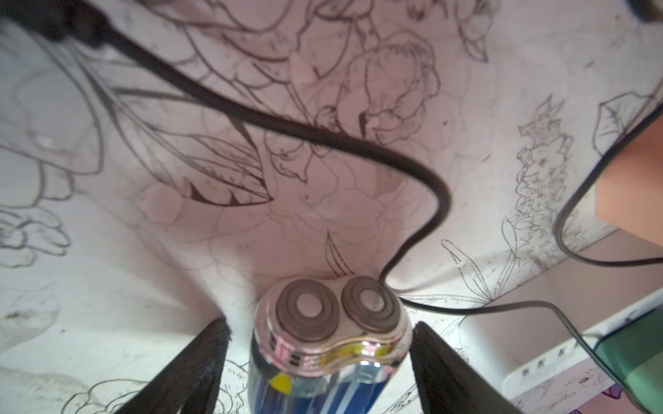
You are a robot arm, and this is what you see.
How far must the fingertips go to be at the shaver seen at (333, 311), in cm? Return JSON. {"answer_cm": 2.5}
